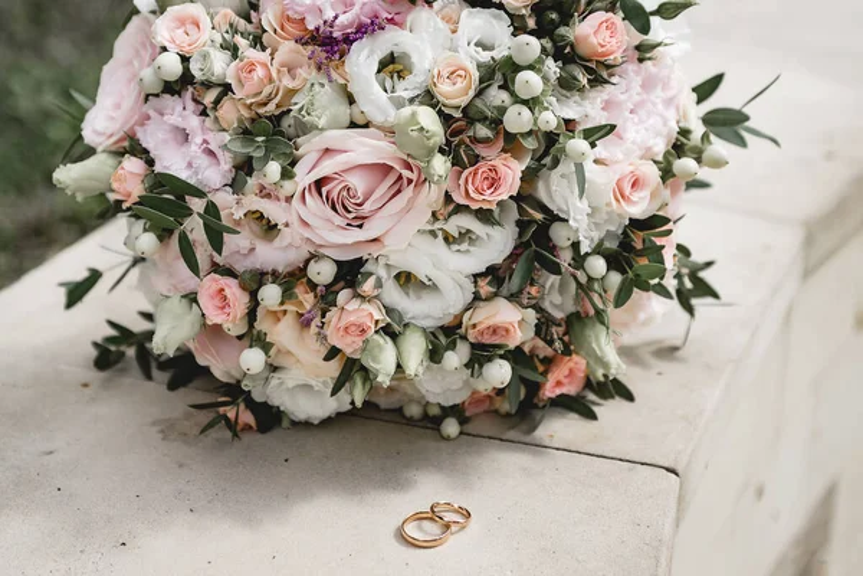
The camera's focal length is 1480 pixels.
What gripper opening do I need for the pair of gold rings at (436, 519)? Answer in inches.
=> 0.8 inches.
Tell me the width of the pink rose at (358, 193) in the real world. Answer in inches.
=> 2.6 inches.
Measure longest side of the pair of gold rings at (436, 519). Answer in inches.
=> 1.4 inches.
